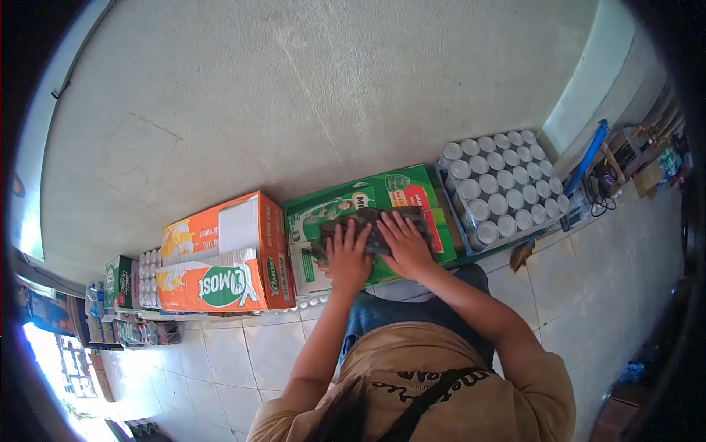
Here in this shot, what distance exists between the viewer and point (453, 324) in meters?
0.373

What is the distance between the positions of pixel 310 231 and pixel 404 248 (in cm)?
23.3

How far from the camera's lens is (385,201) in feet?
1.801

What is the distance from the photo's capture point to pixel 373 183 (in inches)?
22.48

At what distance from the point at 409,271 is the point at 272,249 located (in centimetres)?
30.1

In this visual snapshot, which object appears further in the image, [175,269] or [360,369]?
[175,269]

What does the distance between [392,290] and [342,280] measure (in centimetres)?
66.2

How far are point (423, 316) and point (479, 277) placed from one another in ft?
1.362

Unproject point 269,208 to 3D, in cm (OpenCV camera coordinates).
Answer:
(-20.6, -3.7, 50.4)

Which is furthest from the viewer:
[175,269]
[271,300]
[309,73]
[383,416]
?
[175,269]

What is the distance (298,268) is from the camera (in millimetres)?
528

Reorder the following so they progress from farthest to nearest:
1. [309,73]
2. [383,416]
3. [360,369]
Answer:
[360,369], [309,73], [383,416]

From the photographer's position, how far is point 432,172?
0.603m

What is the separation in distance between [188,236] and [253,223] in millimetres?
251

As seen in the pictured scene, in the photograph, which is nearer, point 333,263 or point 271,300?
point 271,300

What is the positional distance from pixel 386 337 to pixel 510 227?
0.346m

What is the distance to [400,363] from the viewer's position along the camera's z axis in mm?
291

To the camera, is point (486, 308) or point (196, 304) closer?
point (486, 308)

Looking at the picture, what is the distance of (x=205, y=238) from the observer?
1.622 ft

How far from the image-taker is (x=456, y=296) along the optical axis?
39.3cm

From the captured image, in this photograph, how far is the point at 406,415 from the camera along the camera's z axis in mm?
169

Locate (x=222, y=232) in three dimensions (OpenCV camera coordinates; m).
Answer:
(-0.314, 0.020, 0.460)

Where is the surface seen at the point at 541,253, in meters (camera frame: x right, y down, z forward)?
(0.978, 0.152, 0.885)
